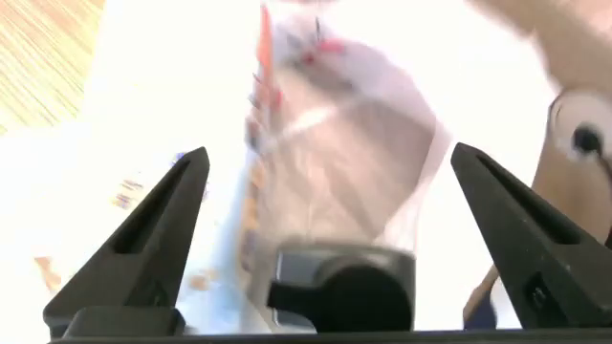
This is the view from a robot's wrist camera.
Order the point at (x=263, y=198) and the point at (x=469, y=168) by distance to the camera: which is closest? The point at (x=469, y=168).
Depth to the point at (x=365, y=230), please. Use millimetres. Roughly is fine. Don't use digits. Two hundred nineteen millimetres.
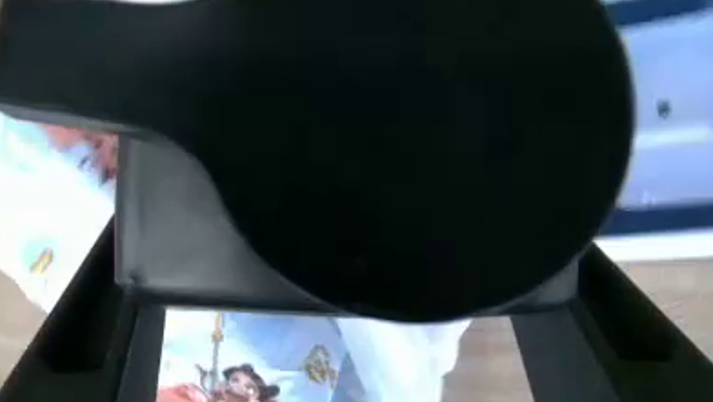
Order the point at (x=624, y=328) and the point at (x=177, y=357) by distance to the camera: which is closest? The point at (x=624, y=328).
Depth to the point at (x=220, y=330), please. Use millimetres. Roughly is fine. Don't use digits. Two hundred fifty-eight millimetres.
